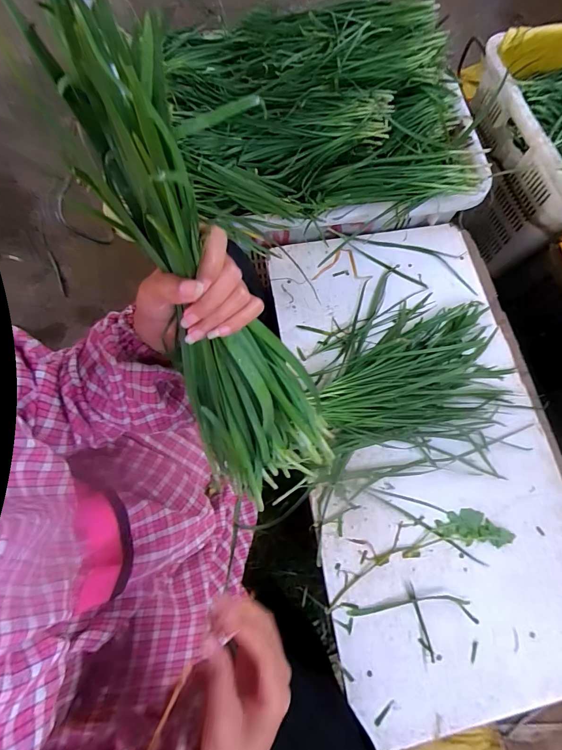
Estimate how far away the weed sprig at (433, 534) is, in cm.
51.0
